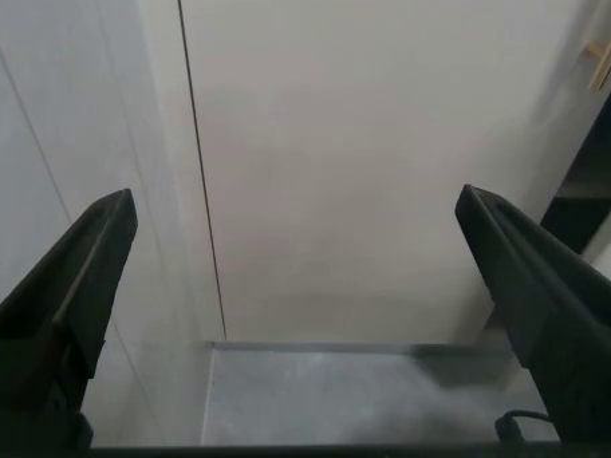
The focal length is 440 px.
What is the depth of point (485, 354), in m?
0.748
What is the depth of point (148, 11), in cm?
35.0
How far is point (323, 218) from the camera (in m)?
0.515
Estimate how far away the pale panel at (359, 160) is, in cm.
46.6
